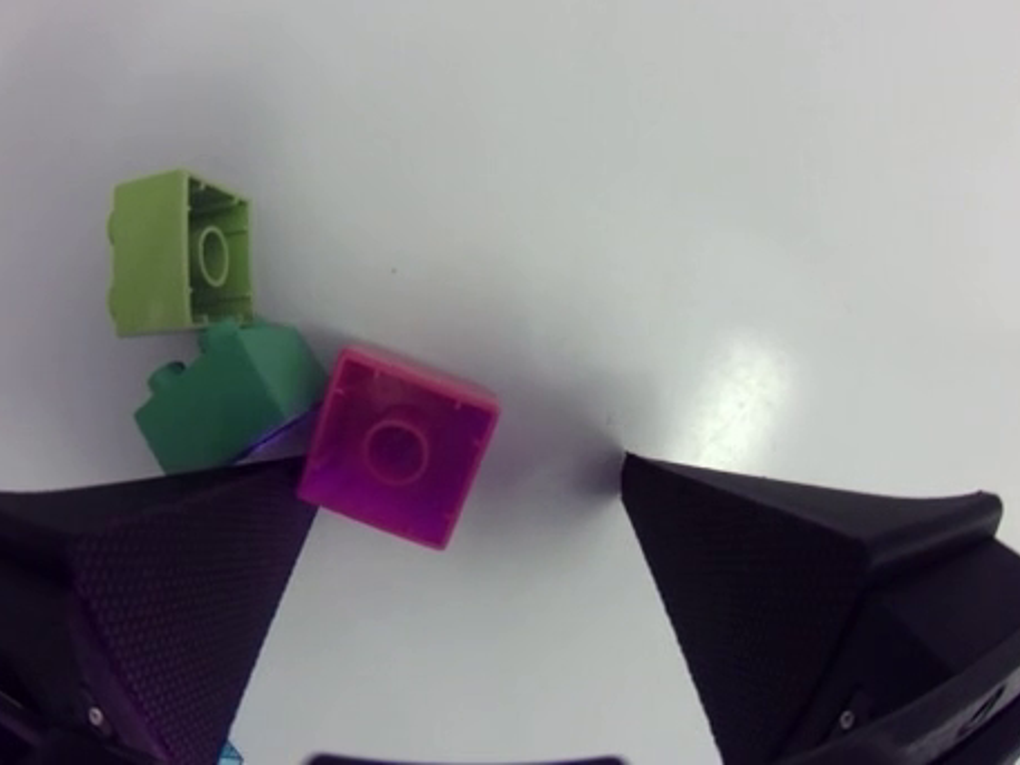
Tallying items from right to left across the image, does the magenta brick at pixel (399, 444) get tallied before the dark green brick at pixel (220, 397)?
yes
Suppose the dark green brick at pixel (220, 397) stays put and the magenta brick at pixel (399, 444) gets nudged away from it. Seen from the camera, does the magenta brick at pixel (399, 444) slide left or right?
right
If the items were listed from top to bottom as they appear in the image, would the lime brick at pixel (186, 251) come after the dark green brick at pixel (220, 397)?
no
